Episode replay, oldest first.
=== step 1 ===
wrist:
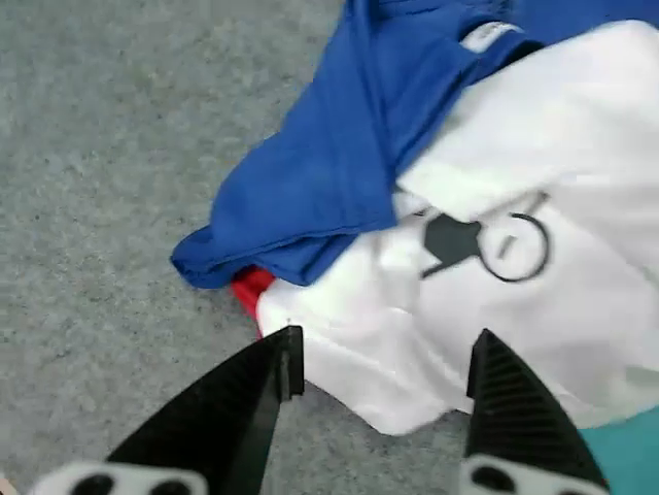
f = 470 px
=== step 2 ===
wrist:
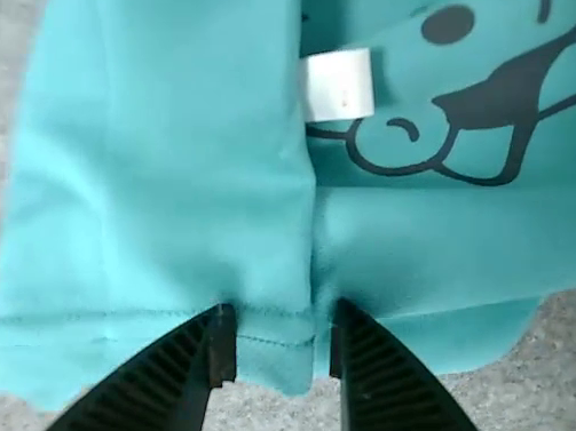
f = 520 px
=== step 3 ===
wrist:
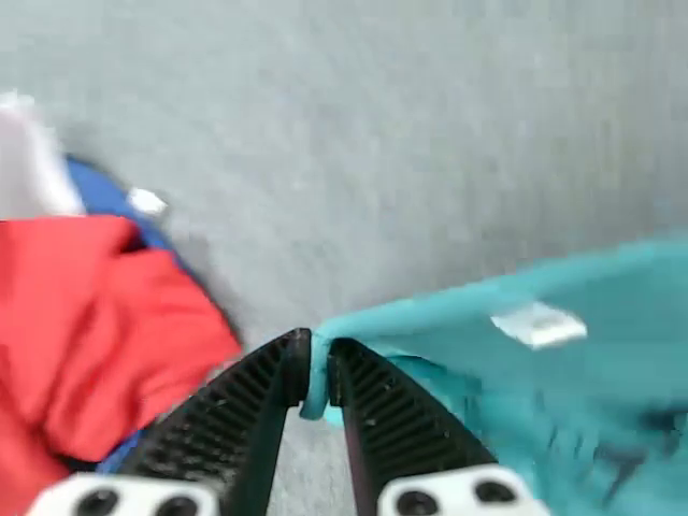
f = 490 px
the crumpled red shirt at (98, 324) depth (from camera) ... 27.1 centimeters
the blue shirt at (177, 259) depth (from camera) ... 30.8 centimeters
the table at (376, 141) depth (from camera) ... 30.4 centimeters
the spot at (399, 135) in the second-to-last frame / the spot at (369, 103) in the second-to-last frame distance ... 1.3 centimeters
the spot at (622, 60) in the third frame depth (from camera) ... 29.1 centimeters
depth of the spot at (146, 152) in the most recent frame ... 32.3 centimeters
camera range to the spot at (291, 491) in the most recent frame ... 27.5 centimeters
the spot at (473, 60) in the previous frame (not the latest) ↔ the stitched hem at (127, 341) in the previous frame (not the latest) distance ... 11.1 centimeters
